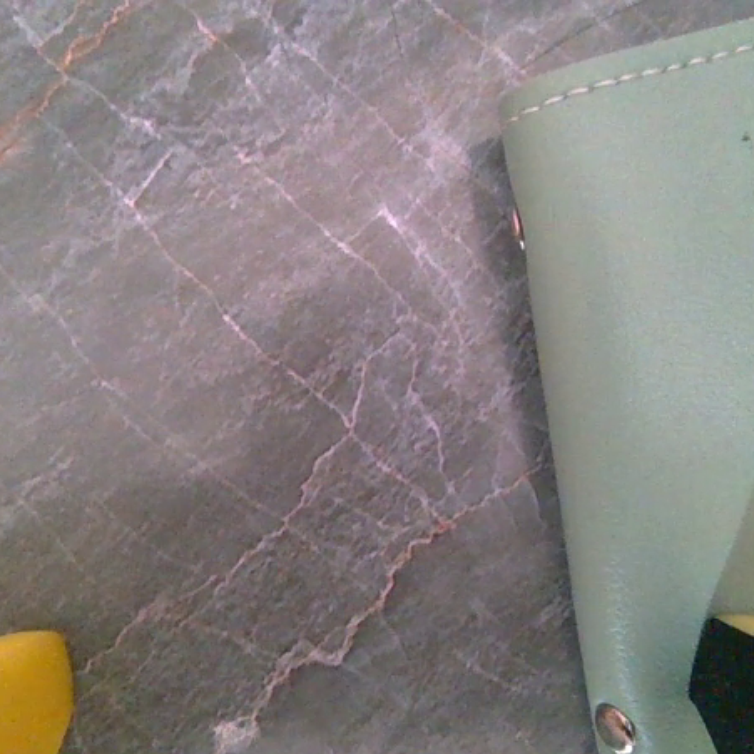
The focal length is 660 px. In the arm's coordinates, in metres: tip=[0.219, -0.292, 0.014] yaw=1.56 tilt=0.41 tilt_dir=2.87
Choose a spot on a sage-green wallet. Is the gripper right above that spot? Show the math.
Sage-green wallet: pixel (716, 183)
Where the gripper would land: (381, 633)
Gap right in the image ~ 0.041 m
Gap up in the image ~ 0.061 m
Image right, in the arm's axes = (cos(yaw), sin(yaw)) = (cos(1.56), sin(1.56)) = (0.011, 1.000)
Image up, in the arm's axes = (-sin(yaw), cos(yaw)) = (-1.000, 0.011)
Move = gap right * image right + gap up * image up = 0.041 * (0.011, 1.000) + 0.061 * (-1.000, 0.011) = (-0.061, 0.042) m
Goal = tip + move = (0.219, -0.292) + (-0.061, 0.042) = (0.158, -0.250) m
Length of the move = sqrt((-0.061)**2 + 0.042**2) = 0.074 m
Lined up (within 0.02 m)? 0.074 >= 0.02, so no
